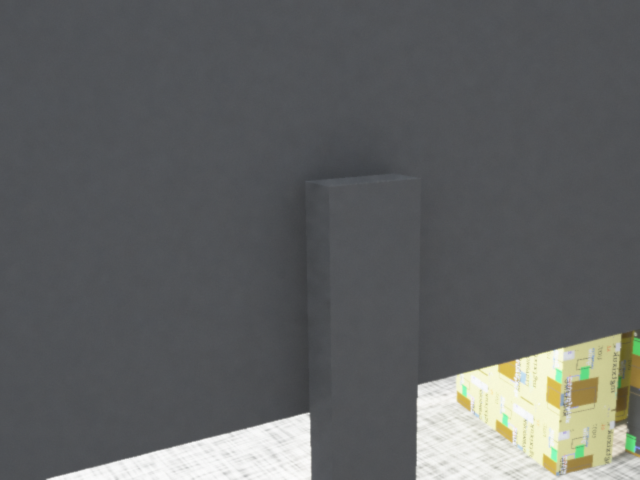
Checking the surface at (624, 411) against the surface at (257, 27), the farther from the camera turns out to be the surface at (624, 411).
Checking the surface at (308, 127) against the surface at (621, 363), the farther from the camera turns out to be the surface at (621, 363).
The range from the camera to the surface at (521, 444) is 66.4 centimetres.
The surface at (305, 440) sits 69.0 centimetres from the camera.
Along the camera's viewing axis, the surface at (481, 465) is 64.1 centimetres out.
